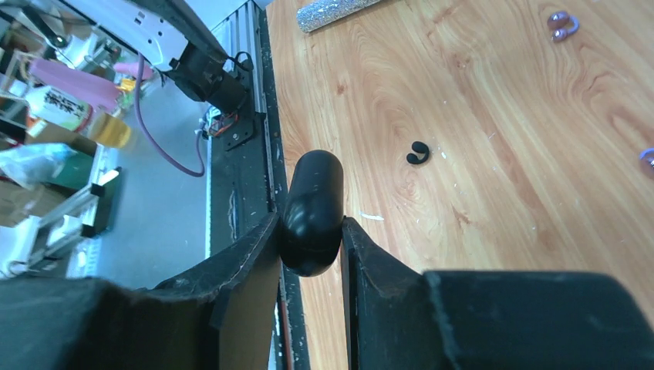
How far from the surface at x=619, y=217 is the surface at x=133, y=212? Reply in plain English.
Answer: Roughly 768 mm.
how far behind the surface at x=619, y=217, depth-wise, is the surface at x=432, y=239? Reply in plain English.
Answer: 74 mm.
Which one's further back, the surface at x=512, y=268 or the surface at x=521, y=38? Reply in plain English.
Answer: My answer is the surface at x=521, y=38.
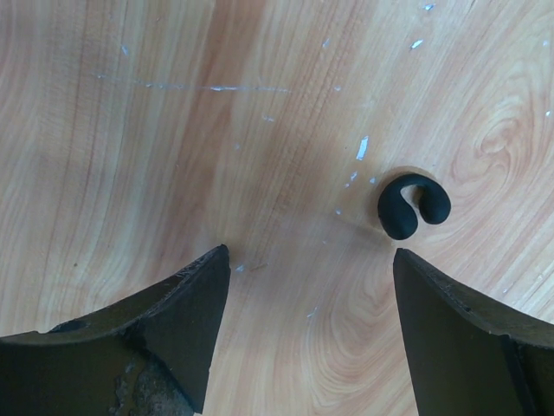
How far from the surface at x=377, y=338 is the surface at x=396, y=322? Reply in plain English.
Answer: Roughly 13 mm.
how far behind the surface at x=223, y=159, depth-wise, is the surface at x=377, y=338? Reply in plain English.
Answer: 40 mm.
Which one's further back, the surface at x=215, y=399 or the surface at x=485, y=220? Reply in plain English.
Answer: My answer is the surface at x=215, y=399.
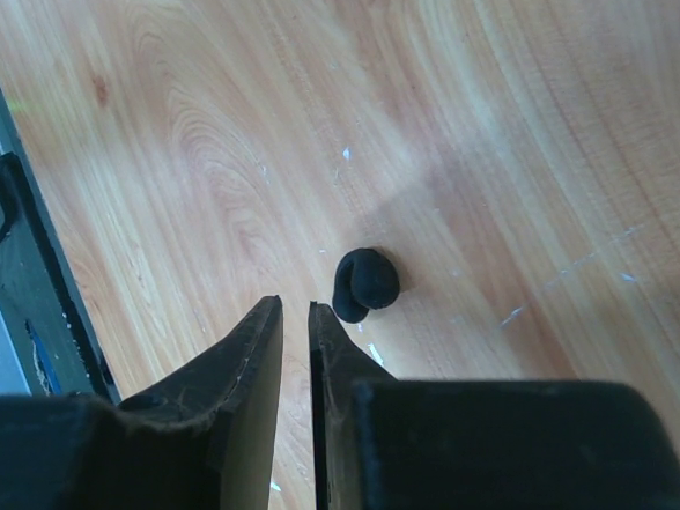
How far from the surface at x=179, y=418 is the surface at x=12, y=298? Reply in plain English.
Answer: Roughly 411 mm.
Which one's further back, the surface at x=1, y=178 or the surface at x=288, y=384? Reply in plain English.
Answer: My answer is the surface at x=1, y=178.
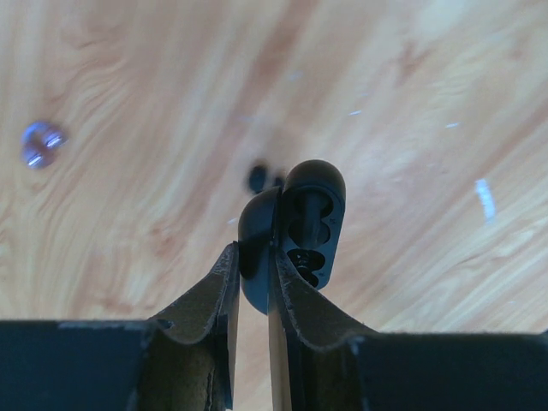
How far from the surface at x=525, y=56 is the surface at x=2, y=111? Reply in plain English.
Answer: Roughly 308 mm.
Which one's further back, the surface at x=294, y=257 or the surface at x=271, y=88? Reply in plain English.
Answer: My answer is the surface at x=271, y=88.
